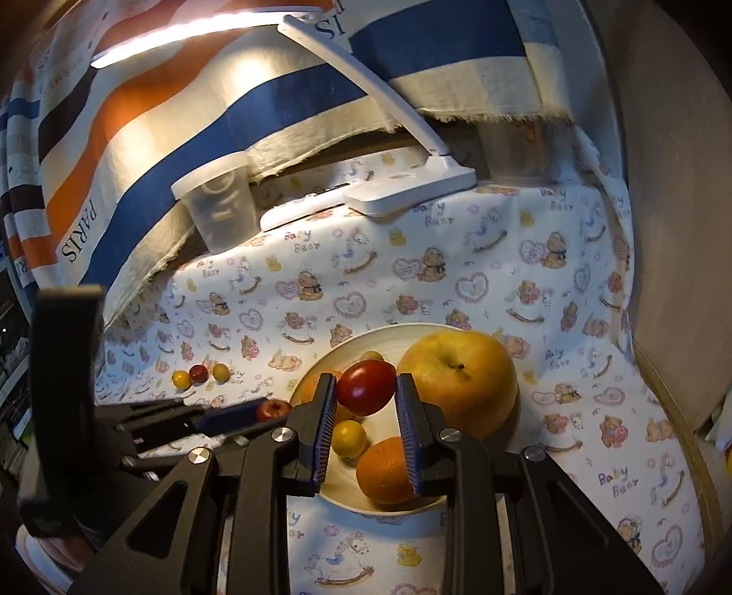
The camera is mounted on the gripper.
> Imagine walking toward the camera from a point far beyond both objects along its line of sight. Which would you reach first, the red cherry tomato @ (x=364, y=389) or the white desk lamp?
A. the white desk lamp B. the red cherry tomato
A.
> If they were matching objects, which would take up fewer pixels in this wrist-camera shot, the white desk lamp or the red cherry tomato @ (x=364, y=389)?
A. the white desk lamp B. the red cherry tomato
A.
